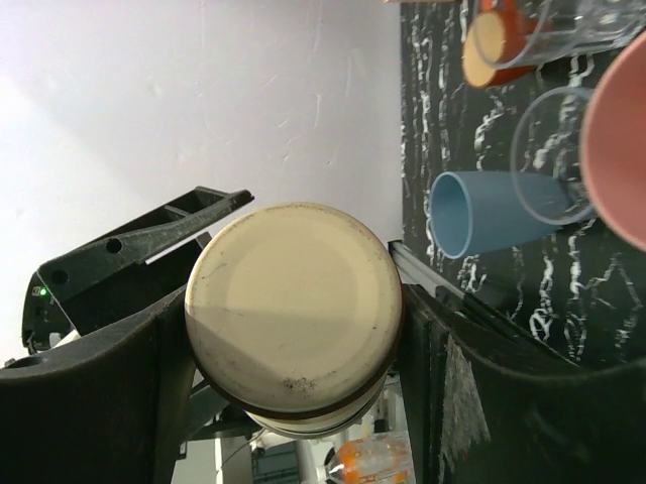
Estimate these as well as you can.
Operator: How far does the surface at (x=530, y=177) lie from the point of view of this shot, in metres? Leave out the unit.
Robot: 0.35
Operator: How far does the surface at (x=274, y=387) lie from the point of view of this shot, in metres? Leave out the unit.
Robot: 0.10
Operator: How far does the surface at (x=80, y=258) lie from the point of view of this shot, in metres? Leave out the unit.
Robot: 0.21
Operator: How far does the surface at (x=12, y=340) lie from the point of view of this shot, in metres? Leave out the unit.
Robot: 0.72
